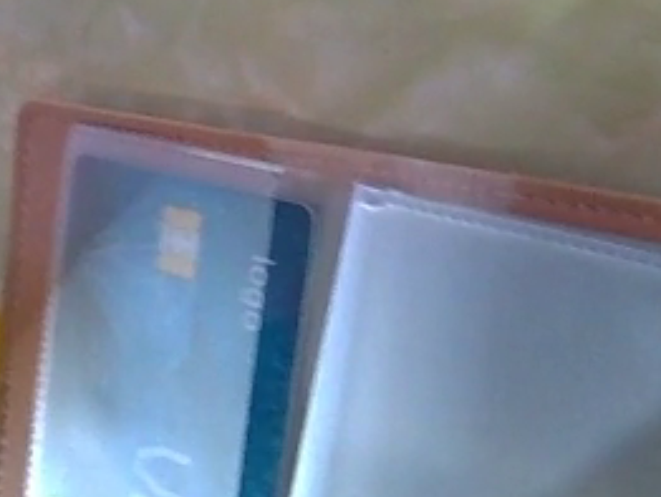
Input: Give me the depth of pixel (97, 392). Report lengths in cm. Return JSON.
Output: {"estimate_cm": 18}
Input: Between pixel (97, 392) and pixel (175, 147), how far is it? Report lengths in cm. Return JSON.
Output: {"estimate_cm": 5}
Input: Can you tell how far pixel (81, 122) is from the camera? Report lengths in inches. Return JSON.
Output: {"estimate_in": 7}
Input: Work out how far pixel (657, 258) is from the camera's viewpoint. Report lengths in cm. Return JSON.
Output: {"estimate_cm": 12}
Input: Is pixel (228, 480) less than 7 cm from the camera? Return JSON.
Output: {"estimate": false}
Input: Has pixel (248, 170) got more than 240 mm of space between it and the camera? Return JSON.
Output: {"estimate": false}
